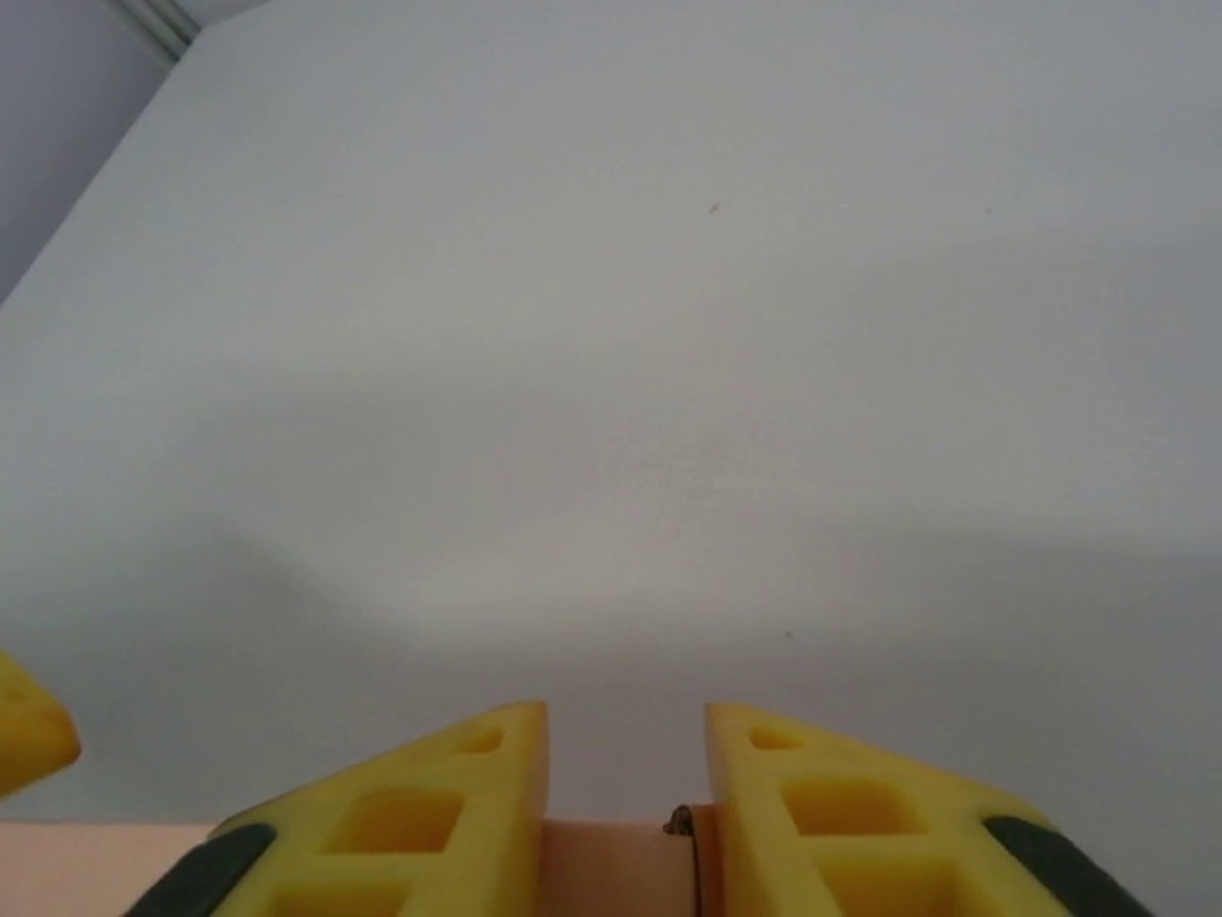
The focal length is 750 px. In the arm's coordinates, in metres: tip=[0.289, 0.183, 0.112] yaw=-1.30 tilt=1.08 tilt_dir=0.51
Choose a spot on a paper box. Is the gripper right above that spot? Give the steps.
Paper box: pixel (611, 870)
Spot straight below the gripper: (802, 829)
Offset right in the picture ≈ 0.000 m
Offset up in the picture ≈ -0.016 m
Picture right, in the arm's axes = (cos(yaw), sin(yaw)) = (cos(-1.30), sin(-1.30)) = (0.267, -0.964)
Picture up, in the arm's axes = (-sin(yaw), cos(yaw)) = (0.964, 0.267)
Move = offset right × picture right + offset up × picture up = 0.000 × (0.267, -0.964) + (-0.016) × (0.964, 0.267) = (-0.015, -0.004) m
New position = tip + move = (0.289, 0.183) + (-0.015, -0.004) = (0.274, 0.179) m
Length of the move = √((-0.015)² + (-0.004)²) = 0.016 m
Lined up (within 0.02 m)? 0.016 < 0.02, so yes
